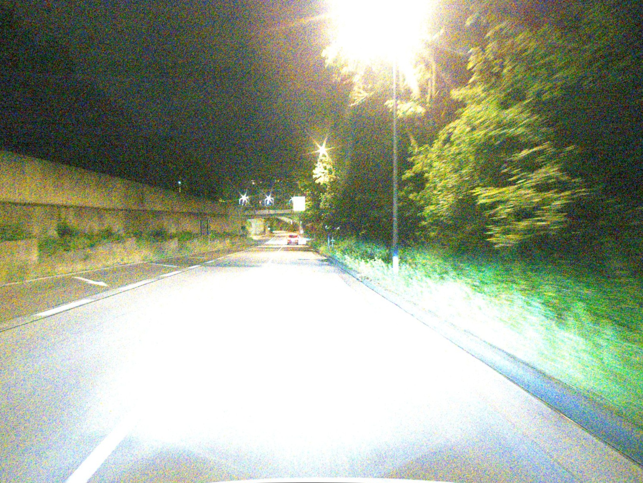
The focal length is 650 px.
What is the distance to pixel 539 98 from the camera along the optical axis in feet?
36.9

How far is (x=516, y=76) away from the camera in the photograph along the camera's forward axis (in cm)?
1323

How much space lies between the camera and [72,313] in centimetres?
1270

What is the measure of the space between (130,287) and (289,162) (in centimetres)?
4914

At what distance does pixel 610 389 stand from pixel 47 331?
828cm

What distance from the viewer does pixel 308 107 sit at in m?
67.7

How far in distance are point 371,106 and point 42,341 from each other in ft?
70.3

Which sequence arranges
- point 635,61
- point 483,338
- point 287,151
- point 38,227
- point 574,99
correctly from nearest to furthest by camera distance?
point 483,338, point 635,61, point 574,99, point 38,227, point 287,151

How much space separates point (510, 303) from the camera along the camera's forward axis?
409 inches

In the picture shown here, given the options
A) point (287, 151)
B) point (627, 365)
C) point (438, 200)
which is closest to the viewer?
point (627, 365)

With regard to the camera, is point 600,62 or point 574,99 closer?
point 600,62

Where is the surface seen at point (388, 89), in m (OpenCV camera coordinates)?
(2.38, -5.15, 23.22)

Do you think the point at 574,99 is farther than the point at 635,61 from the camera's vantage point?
Yes

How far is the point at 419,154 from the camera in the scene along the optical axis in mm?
22944

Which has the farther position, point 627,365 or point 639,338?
point 639,338

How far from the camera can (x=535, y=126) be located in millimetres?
10951

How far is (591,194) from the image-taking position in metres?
9.17

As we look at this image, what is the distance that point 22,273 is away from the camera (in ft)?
67.3

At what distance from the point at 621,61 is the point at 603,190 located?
2.02m

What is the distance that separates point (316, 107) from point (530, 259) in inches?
2147

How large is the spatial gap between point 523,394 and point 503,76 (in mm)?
9271

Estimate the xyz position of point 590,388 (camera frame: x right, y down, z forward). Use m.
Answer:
(2.36, 1.23, 5.76)

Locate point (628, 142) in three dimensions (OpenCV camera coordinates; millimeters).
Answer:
(5130, -1583, 10966)
